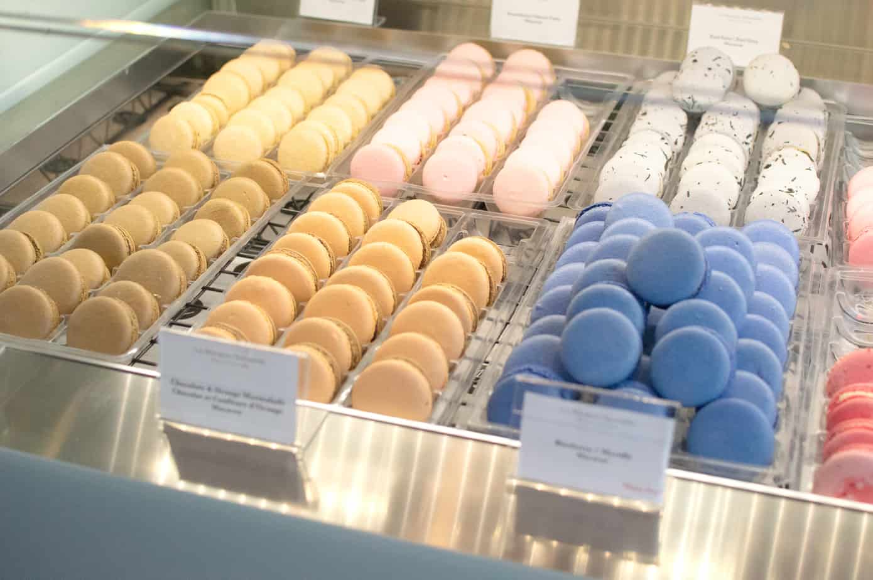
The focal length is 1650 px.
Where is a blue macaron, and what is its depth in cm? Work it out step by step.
Location: (732, 432)
Edge pixels: (689, 425), (775, 441)
Size in pixels = √((775 − 689)² + (441 − 425)²) = 87 px
True size ≈ 4.7 cm
Depth = focal length × true size / size in pixels = 1650 × 4.7 / 87 = 89.1 cm
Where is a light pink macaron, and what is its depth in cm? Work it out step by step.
Location: (450, 174)
Edge pixels: (424, 168), (478, 181)
Size in pixels = √((478 − 424)² + (181 − 168)²) = 56 px
True size ≈ 4.0 cm
Depth = focal length × true size / size in pixels = 1650 × 4.0 / 56 = 117.9 cm
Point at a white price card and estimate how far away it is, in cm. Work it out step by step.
Location: (595, 447)
Edge pixels: (522, 432), (667, 463)
Size in pixels = √((667 − 522)² + (463 − 432)²) = 148 px
True size ≈ 7.6 cm
Depth = focal length × true size / size in pixels = 1650 × 7.6 / 148 = 84.7 cm
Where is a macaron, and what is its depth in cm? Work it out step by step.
Location: (394, 390)
Edge pixels: (355, 383), (432, 397)
Size in pixels = √((432 − 355)² + (397 − 383)²) = 78 px
True size ≈ 4.4 cm
Depth = focal length × true size / size in pixels = 1650 × 4.4 / 78 = 93.1 cm
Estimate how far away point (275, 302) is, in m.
1.01
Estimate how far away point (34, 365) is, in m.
0.97
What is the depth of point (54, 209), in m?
1.14
